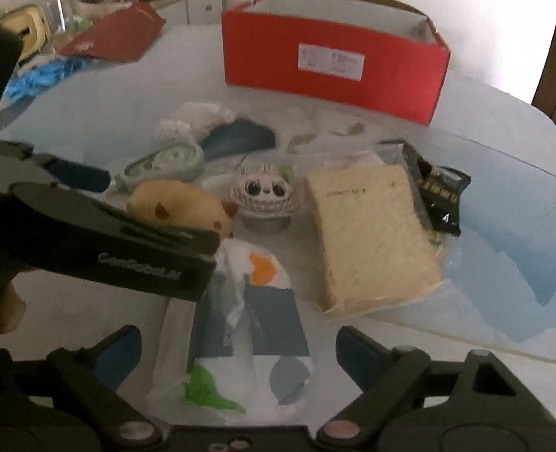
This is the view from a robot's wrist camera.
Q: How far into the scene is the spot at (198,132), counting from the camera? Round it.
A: Its depth is about 0.34 metres.
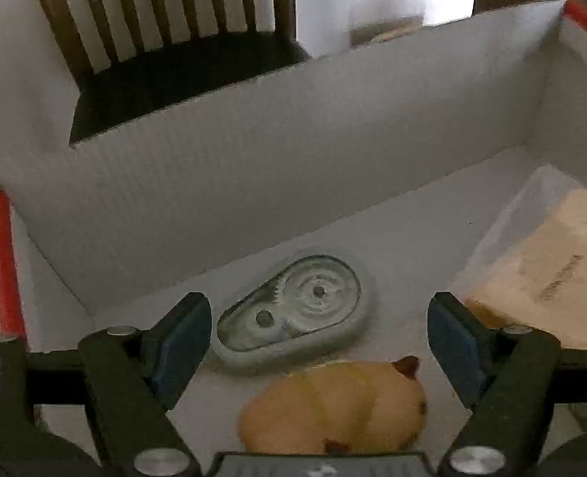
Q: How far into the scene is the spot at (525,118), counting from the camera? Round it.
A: Its depth is about 0.28 metres.
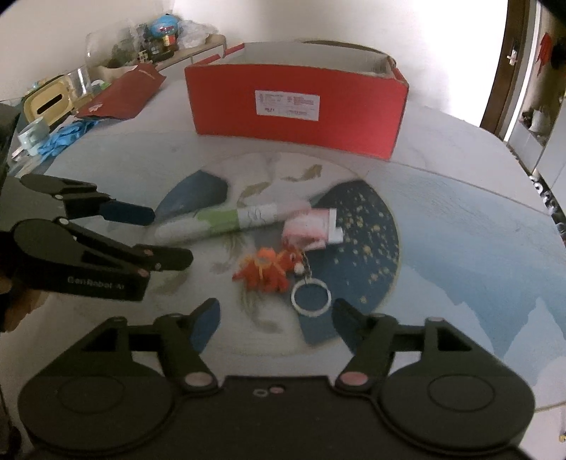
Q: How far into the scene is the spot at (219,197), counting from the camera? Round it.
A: Its depth is about 0.27 metres.
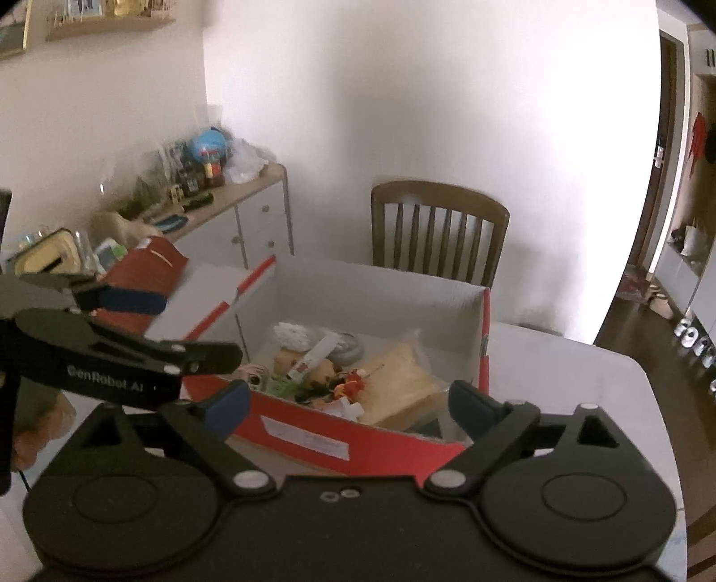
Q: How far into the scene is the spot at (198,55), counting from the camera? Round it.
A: Its depth is about 0.91 metres.
